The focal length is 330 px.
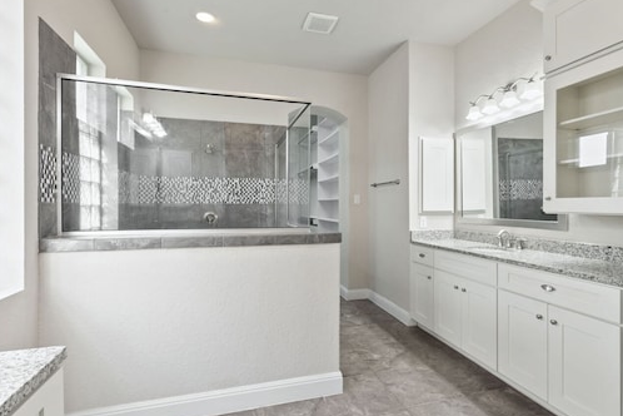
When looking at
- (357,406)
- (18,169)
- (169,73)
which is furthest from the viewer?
(169,73)

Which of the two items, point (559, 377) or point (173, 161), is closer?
point (559, 377)

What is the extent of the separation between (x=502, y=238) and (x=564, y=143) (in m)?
0.85

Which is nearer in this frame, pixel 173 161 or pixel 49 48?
pixel 49 48

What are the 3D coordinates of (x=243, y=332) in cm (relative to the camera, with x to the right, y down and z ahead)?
(-38, 71, 192)

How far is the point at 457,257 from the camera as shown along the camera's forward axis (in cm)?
248

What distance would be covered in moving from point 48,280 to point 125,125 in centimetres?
102

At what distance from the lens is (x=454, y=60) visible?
3349 millimetres

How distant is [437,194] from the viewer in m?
3.21

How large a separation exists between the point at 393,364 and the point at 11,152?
260 cm

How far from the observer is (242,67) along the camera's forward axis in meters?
3.85

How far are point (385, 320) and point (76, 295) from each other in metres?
2.69

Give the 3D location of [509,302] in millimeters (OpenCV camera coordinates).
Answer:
(1226, 582, 1972)

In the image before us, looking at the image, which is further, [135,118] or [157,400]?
[135,118]

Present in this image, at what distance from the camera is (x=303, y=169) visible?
2504 millimetres

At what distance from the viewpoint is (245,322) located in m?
1.92

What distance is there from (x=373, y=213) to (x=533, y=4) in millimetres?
2519

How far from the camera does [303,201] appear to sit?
7.93 feet

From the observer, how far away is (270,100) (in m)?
2.43

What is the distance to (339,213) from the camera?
4485 mm

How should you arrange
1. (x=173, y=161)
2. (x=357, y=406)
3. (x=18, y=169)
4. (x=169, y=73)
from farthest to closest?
1. (x=169, y=73)
2. (x=173, y=161)
3. (x=357, y=406)
4. (x=18, y=169)

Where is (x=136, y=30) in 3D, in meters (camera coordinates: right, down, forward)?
(-1.63, -1.67, 3.22)

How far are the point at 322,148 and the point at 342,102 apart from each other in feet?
4.77
